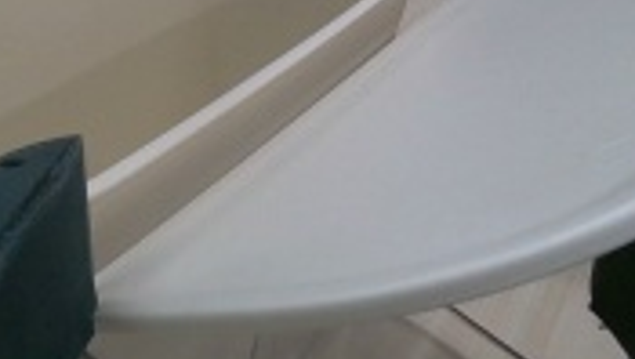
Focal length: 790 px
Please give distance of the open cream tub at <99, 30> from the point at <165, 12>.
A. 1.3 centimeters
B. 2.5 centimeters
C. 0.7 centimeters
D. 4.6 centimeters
B. 2.5 centimeters
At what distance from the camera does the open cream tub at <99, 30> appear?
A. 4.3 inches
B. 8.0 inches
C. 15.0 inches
B. 8.0 inches
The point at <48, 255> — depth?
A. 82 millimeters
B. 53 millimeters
A. 82 millimeters
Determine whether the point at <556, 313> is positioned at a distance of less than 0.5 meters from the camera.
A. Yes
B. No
A. Yes
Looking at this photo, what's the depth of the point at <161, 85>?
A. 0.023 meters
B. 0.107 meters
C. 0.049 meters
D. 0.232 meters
D. 0.232 meters
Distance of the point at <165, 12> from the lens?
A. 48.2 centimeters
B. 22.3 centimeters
B. 22.3 centimeters
